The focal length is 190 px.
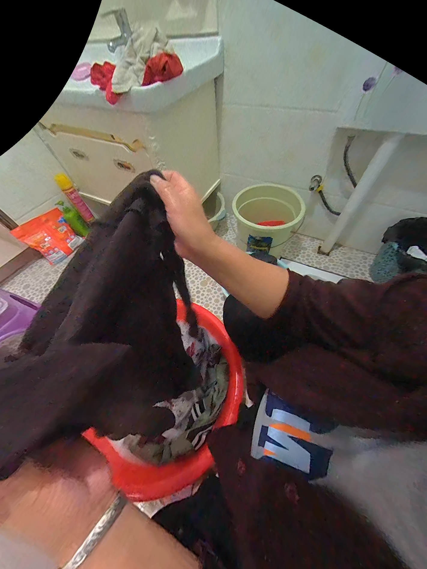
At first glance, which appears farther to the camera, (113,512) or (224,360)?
(224,360)

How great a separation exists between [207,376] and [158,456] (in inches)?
9.88

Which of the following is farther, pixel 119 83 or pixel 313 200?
pixel 313 200

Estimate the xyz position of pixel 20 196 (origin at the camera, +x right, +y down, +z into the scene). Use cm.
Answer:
(-98.0, -44.8, 95.8)

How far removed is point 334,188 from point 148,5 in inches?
39.97

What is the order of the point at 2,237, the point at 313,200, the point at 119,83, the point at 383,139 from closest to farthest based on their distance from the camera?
1. the point at 119,83
2. the point at 383,139
3. the point at 313,200
4. the point at 2,237

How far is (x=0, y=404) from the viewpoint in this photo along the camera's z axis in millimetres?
158

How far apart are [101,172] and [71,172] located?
0.902 ft

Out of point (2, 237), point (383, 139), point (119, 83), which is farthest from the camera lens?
point (2, 237)

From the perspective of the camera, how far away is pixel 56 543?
151mm

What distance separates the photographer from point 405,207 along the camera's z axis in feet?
2.704

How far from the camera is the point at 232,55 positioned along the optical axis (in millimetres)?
711

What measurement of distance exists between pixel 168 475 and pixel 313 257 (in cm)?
107.6

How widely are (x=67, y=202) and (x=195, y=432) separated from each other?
4.344 ft

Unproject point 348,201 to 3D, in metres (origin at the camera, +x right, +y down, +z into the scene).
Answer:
(0.627, -0.388, 0.880)

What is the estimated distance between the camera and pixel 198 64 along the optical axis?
777 millimetres

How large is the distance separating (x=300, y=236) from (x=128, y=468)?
1.222 metres

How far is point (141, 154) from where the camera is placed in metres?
0.700

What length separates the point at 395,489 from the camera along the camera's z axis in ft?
0.432

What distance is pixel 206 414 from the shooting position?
59.9 centimetres

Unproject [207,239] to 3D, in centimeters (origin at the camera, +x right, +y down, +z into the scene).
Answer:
(-0.8, -5.9, 24.8)

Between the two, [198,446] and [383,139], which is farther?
[383,139]

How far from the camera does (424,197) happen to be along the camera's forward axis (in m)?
0.775
